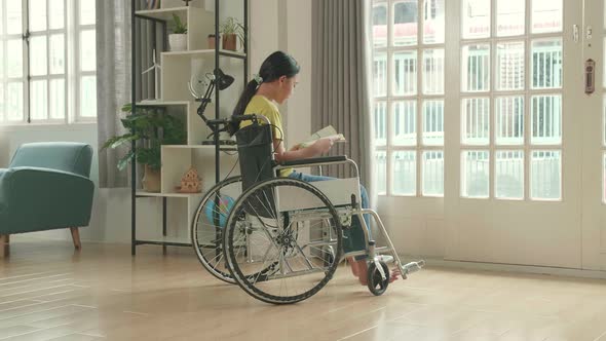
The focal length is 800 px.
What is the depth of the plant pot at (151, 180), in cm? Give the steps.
Edge pixels: (147, 165), (147, 192)
True size ≈ 17.5 cm
Apparent size = 192 − 165 = 27 px
Depth = focal length × true size ÷ apparent size = 800 × 17.5 ÷ 27 = 518.5 cm
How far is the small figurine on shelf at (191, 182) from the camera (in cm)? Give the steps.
Edge pixels: (190, 167), (190, 193)
True size ≈ 16.2 cm
Apparent size = 193 − 167 = 26 px
Depth = focal length × true size ÷ apparent size = 800 × 16.2 ÷ 26 = 498.5 cm
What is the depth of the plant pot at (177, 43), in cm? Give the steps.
Edge pixels: (168, 42), (187, 42)
True size ≈ 11.7 cm
Apparent size = 187 − 168 = 19 px
Depth = focal length × true size ÷ apparent size = 800 × 11.7 ÷ 19 = 492.6 cm
